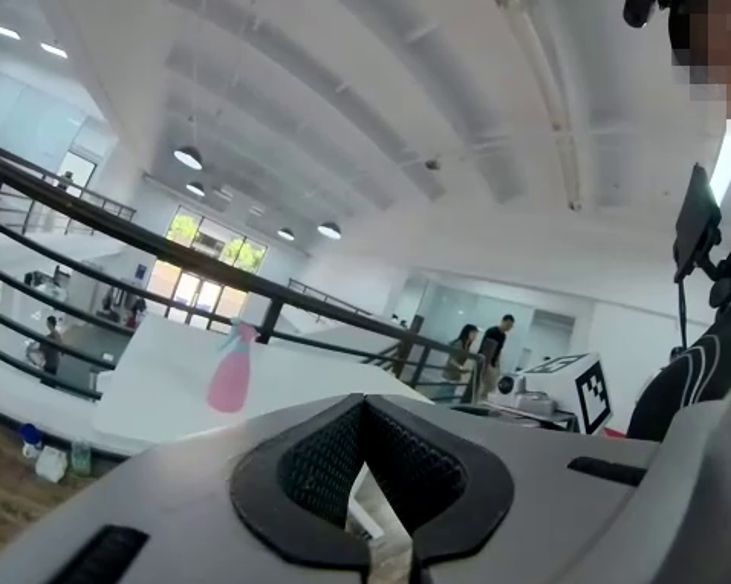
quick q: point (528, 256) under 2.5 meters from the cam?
no
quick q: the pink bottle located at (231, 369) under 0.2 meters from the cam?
no
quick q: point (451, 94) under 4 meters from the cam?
yes
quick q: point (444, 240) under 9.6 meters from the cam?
yes
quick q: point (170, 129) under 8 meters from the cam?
yes
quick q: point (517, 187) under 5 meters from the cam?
yes
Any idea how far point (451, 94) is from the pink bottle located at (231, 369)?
3.51 meters
